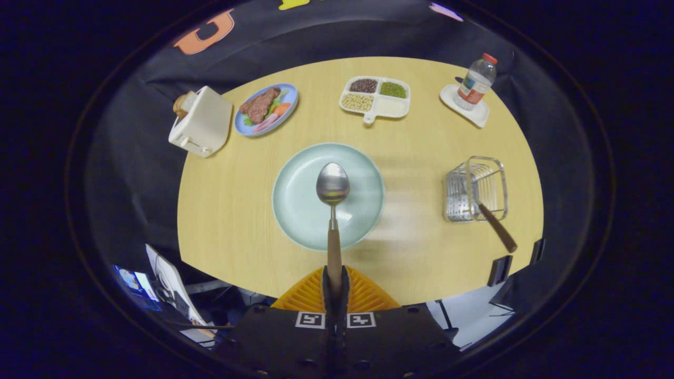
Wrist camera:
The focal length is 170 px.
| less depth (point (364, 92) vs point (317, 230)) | Point (317, 230). |
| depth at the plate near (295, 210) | 31.1cm. |
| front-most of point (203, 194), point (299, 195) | Point (299, 195). |
